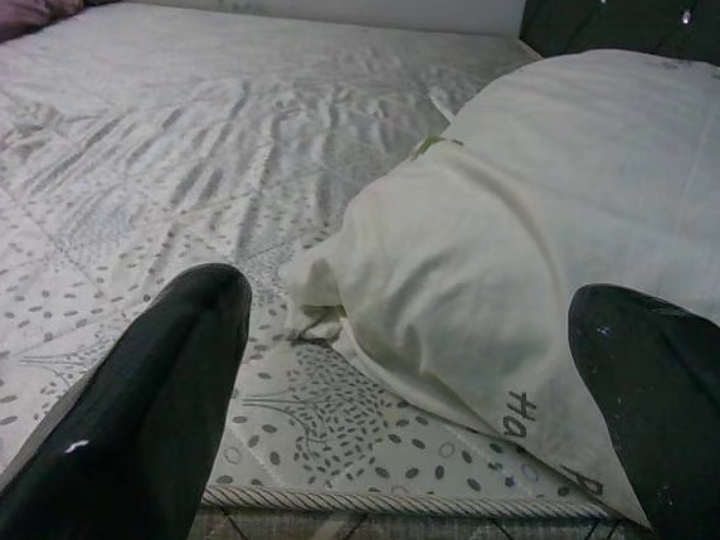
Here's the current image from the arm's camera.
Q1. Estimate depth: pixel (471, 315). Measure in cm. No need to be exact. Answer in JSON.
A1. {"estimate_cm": 29}

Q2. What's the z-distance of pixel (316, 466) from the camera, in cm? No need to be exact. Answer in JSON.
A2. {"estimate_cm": 30}

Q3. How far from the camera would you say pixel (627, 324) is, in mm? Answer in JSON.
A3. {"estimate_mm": 83}

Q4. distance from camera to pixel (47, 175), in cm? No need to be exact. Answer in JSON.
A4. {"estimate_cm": 56}

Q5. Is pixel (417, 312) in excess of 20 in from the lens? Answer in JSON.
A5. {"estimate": false}

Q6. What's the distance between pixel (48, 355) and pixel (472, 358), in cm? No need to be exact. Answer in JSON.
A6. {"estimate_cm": 28}

